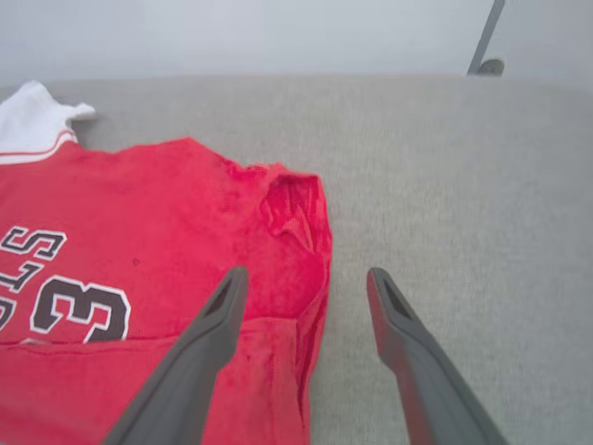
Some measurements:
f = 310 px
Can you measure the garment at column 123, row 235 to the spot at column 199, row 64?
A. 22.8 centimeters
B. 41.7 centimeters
B. 41.7 centimeters
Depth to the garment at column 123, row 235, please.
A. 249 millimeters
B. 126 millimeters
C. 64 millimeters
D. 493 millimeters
A. 249 millimeters
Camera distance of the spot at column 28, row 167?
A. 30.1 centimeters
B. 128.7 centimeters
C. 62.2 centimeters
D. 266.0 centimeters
A. 30.1 centimeters
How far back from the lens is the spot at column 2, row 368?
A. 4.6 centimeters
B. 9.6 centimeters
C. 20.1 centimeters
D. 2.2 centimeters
C. 20.1 centimeters
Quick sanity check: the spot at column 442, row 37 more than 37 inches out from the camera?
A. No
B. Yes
A. No
